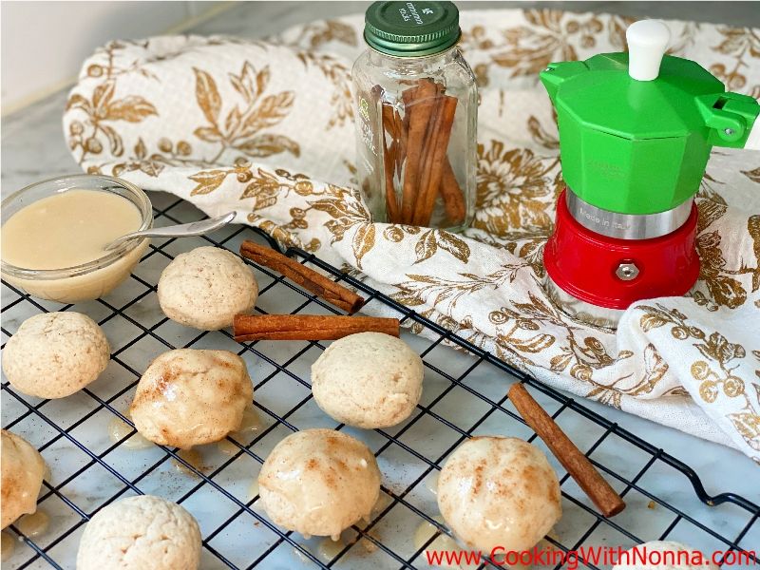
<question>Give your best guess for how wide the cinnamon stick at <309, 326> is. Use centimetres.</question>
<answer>1 cm</answer>
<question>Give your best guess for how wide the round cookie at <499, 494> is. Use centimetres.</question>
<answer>5 cm</answer>
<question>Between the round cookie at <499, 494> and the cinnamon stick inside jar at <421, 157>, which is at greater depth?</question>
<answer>the cinnamon stick inside jar</answer>
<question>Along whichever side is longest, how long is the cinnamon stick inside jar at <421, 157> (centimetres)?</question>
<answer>7 cm</answer>
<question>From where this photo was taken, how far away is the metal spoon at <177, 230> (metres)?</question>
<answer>0.66 m</answer>
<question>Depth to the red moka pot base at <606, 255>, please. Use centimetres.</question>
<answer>61 cm</answer>
